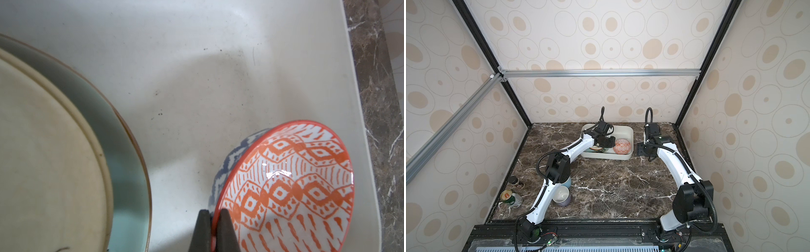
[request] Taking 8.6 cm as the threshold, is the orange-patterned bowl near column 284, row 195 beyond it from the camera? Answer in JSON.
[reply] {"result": true}
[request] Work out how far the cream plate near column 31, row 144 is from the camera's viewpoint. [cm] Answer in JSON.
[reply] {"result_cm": 7.8}
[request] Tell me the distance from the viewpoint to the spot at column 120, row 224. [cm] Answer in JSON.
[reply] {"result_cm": 10.7}
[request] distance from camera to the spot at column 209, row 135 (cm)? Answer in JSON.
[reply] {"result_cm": 15.0}
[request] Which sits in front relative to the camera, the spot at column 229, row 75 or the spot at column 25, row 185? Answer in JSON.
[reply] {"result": "spot at column 25, row 185"}
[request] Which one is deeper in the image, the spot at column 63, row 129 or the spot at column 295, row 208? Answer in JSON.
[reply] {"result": "spot at column 295, row 208"}
